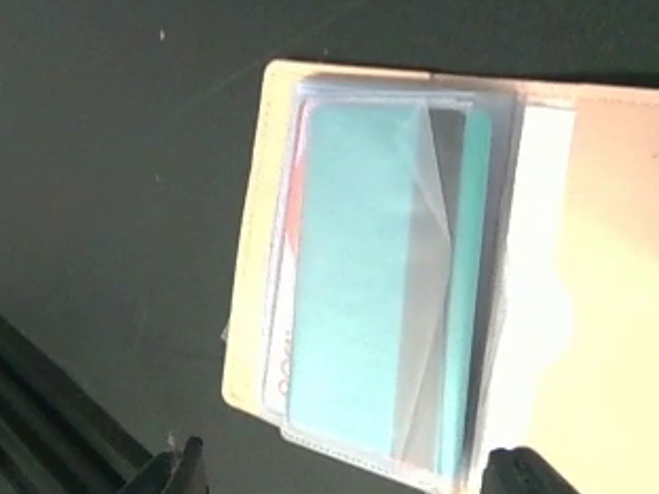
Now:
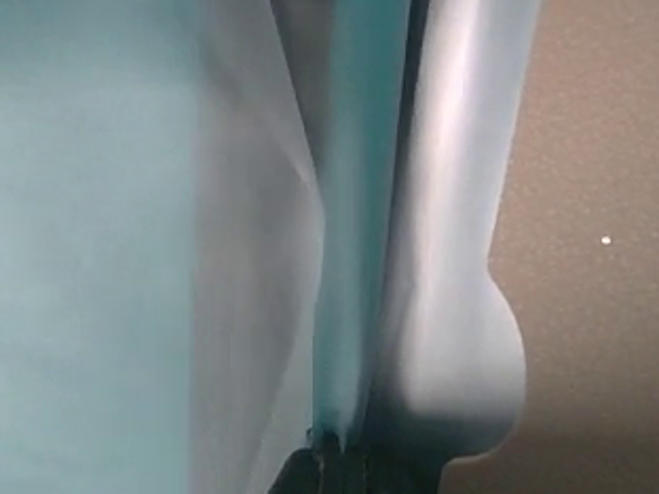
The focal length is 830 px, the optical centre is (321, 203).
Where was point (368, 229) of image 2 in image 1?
[473, 264]
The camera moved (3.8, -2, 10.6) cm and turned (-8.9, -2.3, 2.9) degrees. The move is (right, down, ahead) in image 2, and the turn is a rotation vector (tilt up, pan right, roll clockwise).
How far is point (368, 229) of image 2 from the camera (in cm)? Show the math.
Match in image 1: (473, 264)
Lens distortion: small
Without the rotation = (473, 264) rotated by (8.9, 2.3, -2.9) degrees = (508, 126)
Disparity in x = 508 − 368 = 140 px
Pixels from centre = 508 − 321 = 187 px
Depth = (focal length × move right − pixels from centre × move ahead) / disparity = (830 × 3.8 − 187 × 10.6) / 140 = (3154 − 1982.2) / 140 = 1171.8 / 140 = 8.4 cm
